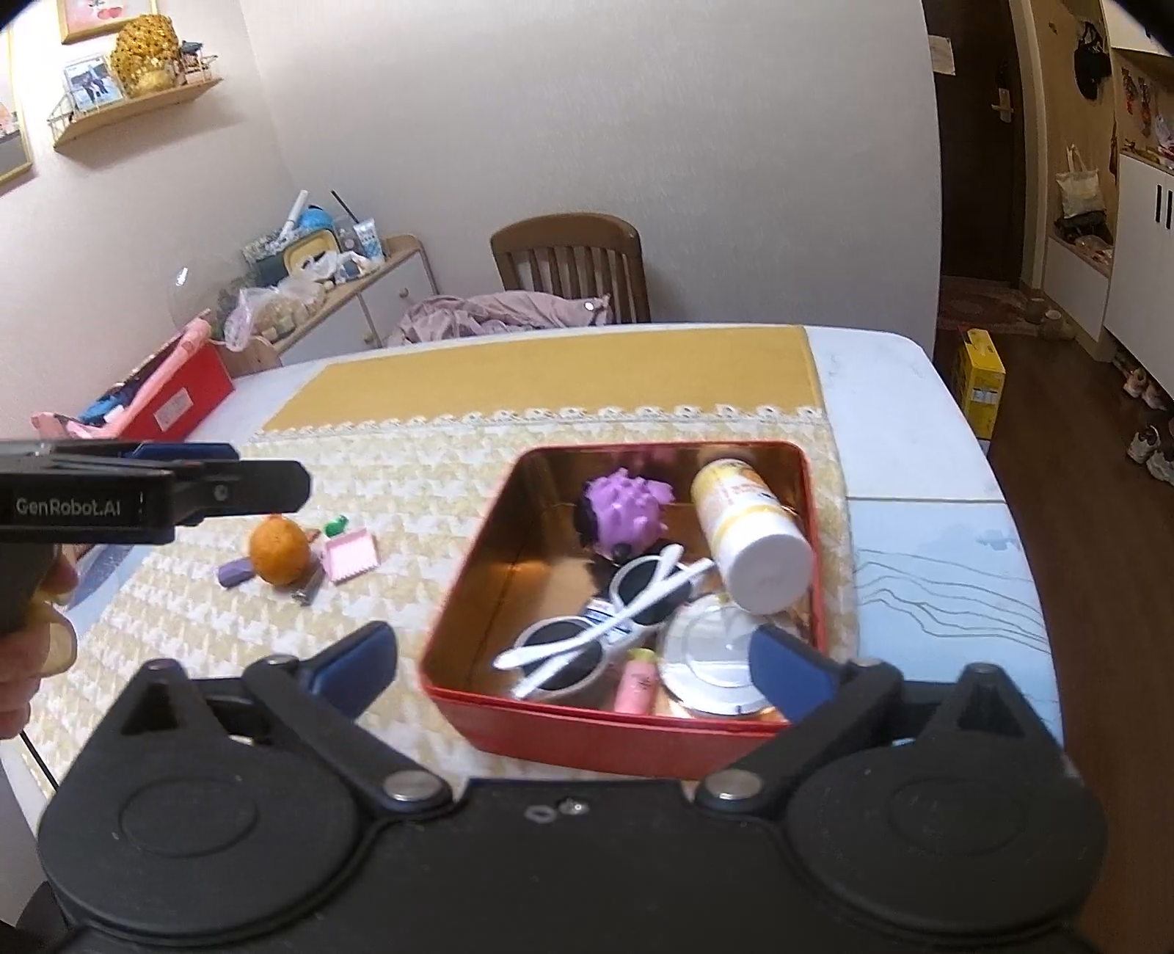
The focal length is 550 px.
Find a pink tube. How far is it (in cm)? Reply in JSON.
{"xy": [637, 683], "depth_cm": 25.6}
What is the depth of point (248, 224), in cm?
105.4
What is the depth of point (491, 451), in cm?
47.9
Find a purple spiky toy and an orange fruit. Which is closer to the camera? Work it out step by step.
Purple spiky toy: pixel (628, 511), depth ≈ 31.2 cm
Orange fruit: pixel (277, 558), depth ≈ 37.6 cm
Compare the depths: 31.2 < 37.6
Answer: purple spiky toy
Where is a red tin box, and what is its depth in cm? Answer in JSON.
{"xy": [588, 738], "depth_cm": 21.9}
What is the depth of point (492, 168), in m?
1.111
